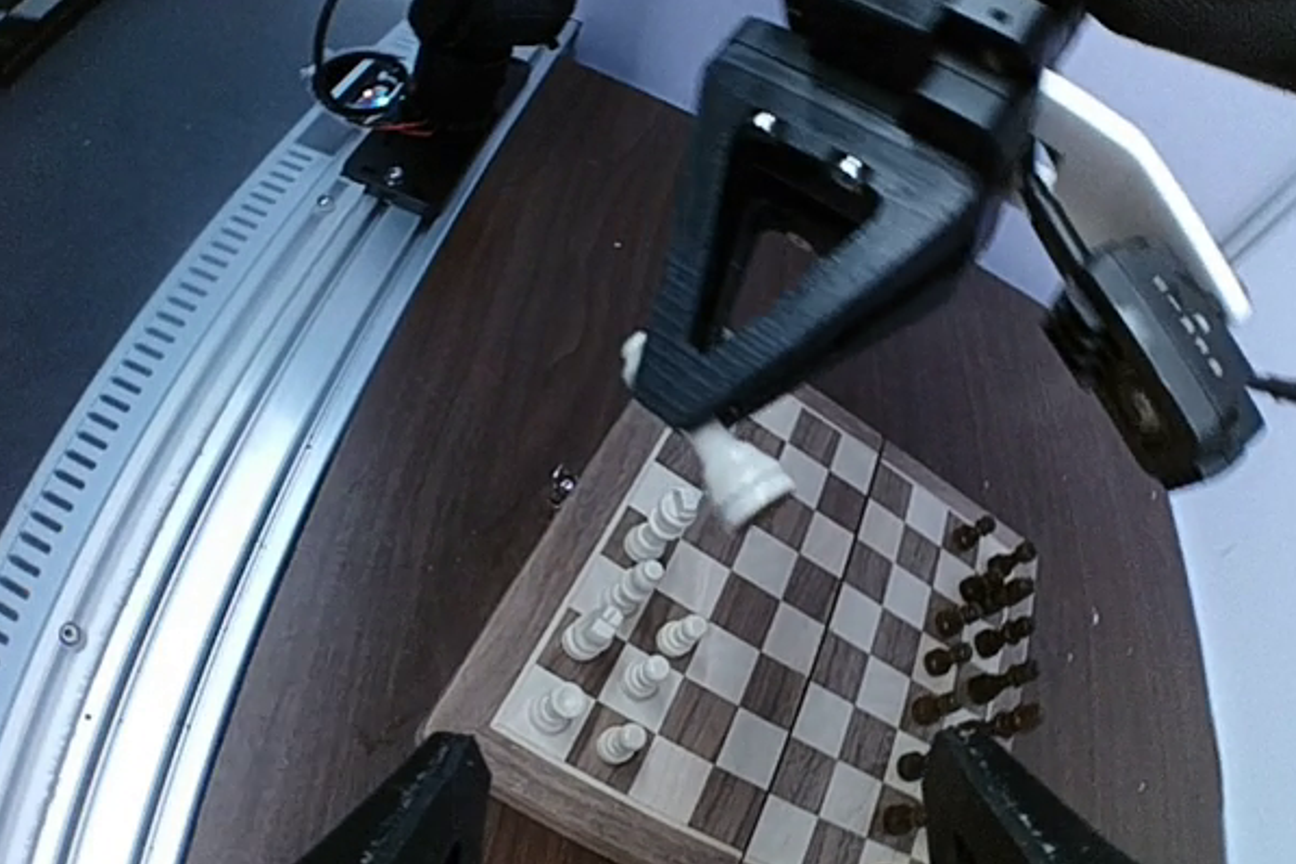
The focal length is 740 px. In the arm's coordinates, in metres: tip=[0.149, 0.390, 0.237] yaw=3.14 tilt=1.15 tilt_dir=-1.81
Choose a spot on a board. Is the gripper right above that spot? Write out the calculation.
Board: at (763, 782)
Where the gripper would land: (452, 832)
Error right in the picture ≈ 0.129 m
Error up in the picture ≈ 0.030 m
Picture right, in the arm's axes = (cos(yaw), sin(yaw)) = (cos(3.14), sin(3.14)) = (-1.000, 0.002)
Picture up, in the arm's axes = (-sin(yaw), cos(yaw)) = (-0.002, -1.000)
Move = error right · picture right + error up · picture up = 0.129 · (-1.000, 0.002) + 0.030 · (-0.002, -1.000) = (-0.129, -0.030) m
New position = tip + move = (0.149, 0.390) + (-0.129, -0.030) = (0.020, 0.360) m
Length of the move = √((-0.129)² + (-0.030)²) = 0.132 m
Lined up (within 0.02 m)? 0.132 ≥ 0.02, so no
